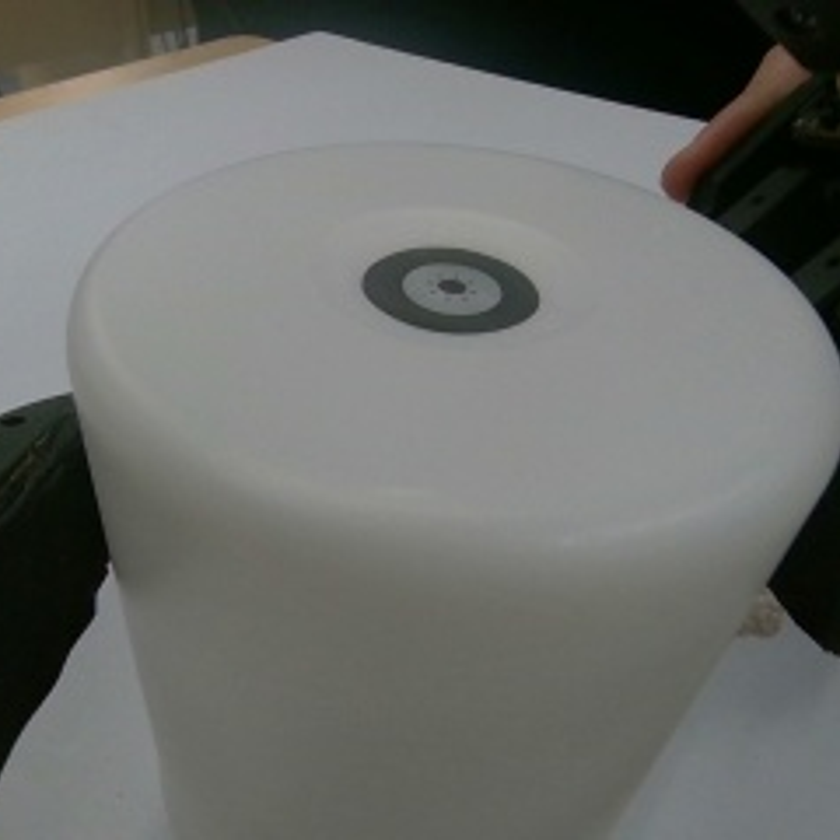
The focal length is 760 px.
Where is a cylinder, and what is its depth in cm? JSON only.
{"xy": [453, 509], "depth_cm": 5.5}
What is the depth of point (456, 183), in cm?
9.3
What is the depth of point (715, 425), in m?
0.06
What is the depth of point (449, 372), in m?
0.07
